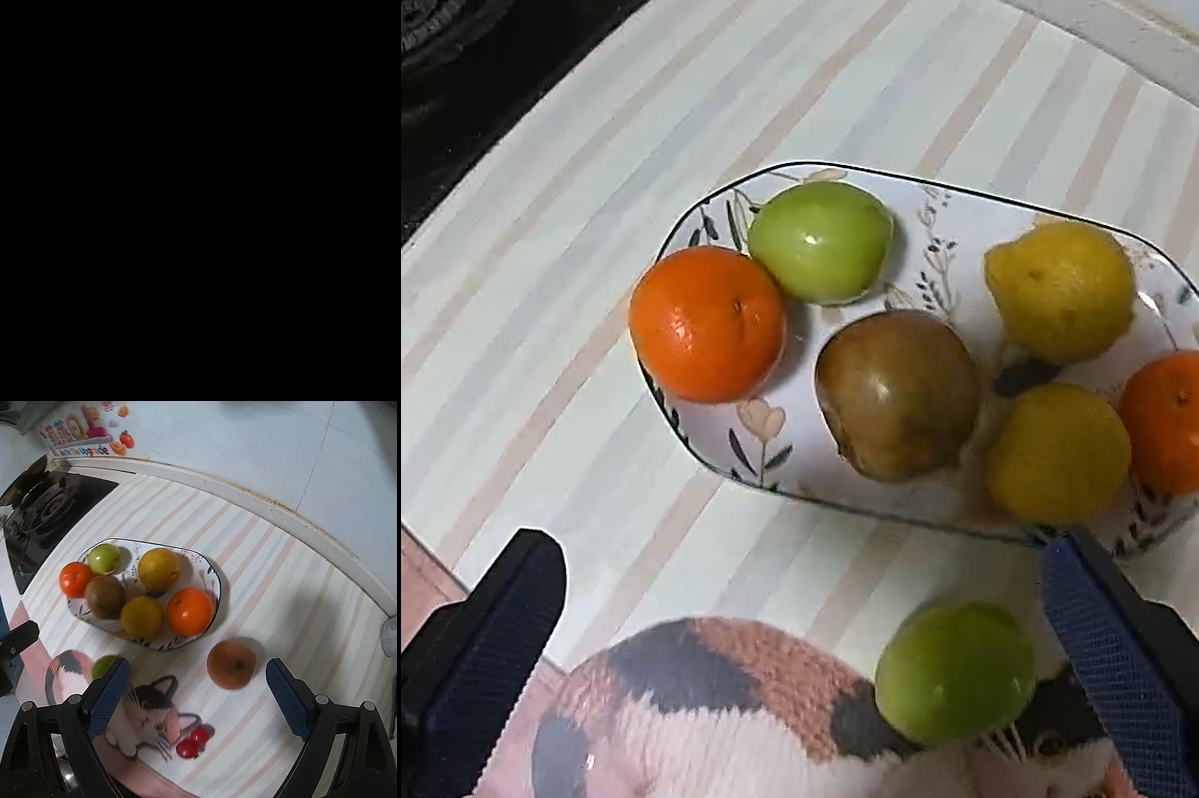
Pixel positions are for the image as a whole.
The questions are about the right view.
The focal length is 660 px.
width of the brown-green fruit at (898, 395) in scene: 6 centimeters
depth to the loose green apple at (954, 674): 20 centimeters
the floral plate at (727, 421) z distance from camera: 28 centimeters
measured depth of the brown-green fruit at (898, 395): 23 centimeters
